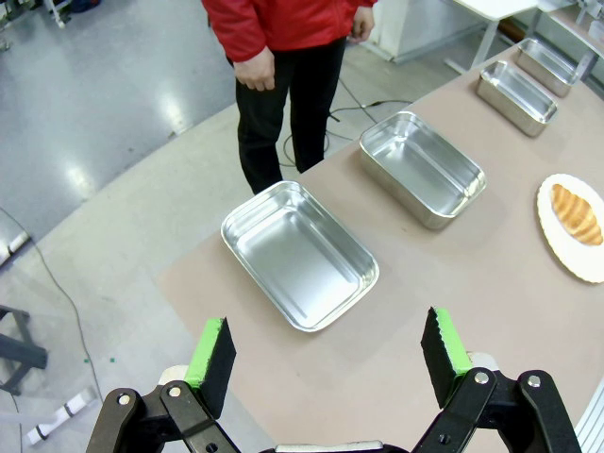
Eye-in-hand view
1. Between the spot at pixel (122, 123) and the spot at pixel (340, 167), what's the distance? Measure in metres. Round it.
approx. 1.80 m
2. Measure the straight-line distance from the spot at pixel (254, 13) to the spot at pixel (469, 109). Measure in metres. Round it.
approx. 0.49 m
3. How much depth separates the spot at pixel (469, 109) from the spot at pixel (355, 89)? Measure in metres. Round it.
approx. 1.29 m
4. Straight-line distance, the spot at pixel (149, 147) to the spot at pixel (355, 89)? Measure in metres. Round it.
approx. 1.23 m
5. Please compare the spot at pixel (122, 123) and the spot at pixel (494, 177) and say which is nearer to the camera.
the spot at pixel (494, 177)
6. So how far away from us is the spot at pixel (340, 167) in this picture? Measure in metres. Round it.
approx. 0.53 m
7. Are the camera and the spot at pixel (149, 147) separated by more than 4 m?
no
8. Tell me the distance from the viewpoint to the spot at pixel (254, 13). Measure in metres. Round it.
approx. 0.61 m
